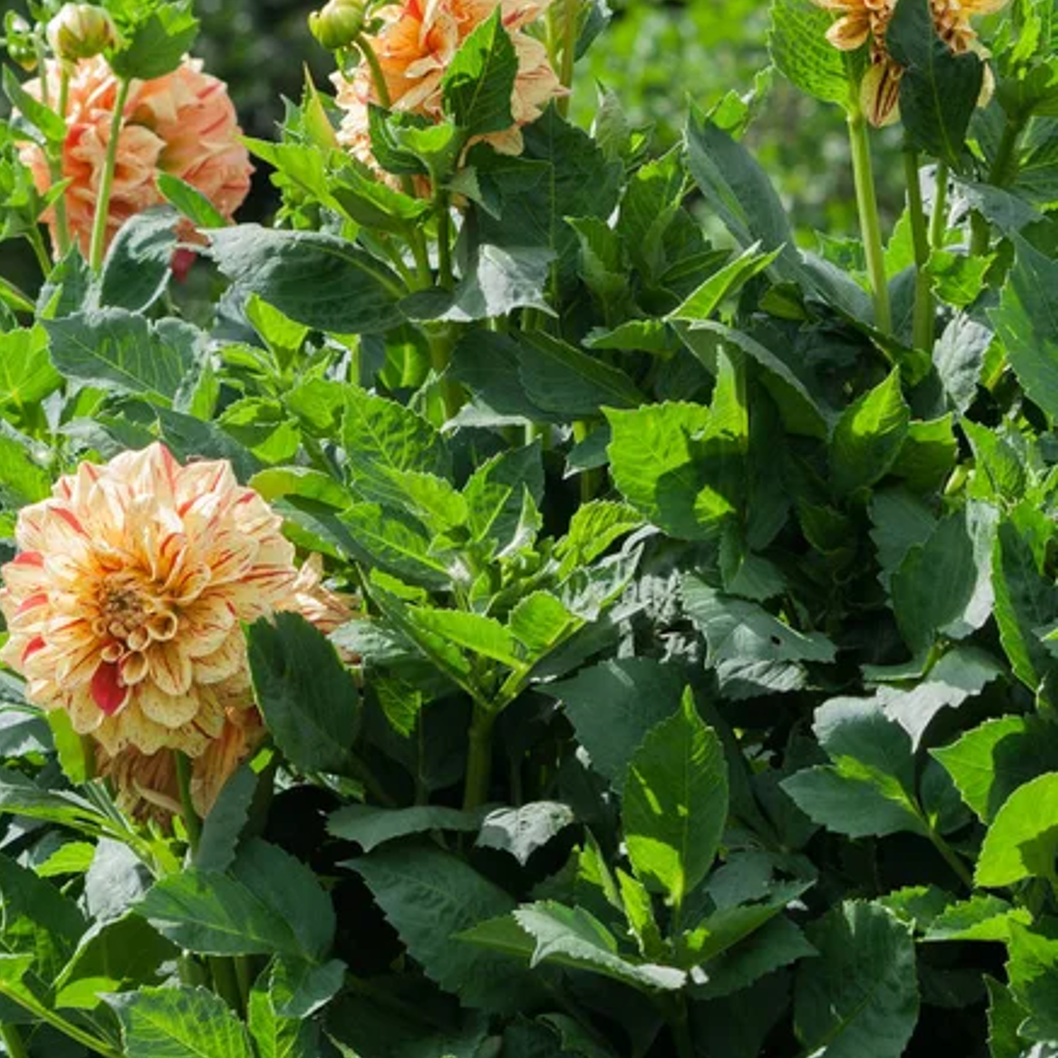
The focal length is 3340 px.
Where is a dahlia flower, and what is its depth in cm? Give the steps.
Position in the image: (144, 599)
Edge pixels: (93, 737), (199, 461)
Apparent span = √((199 − 93)² + (737 − 461)²) = 296 px
Actual span ≈ 13.8 cm
Distance = focal length × actual span / apparent span = 3340 × 13.8 / 296 = 155.7 cm
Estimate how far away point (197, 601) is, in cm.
156.5
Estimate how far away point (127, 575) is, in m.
1.557
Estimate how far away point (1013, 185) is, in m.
1.691
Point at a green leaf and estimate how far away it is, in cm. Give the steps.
Position in the image: (676, 802)
Edge pixels: (671, 901), (686, 691)
Apparent span = √((686 − 671)² + (901 − 691)²) = 211 px
Actual span ≈ 9.5 cm
Distance = focal length × actual span / apparent span = 3340 × 9.5 / 211 = 150.4 cm
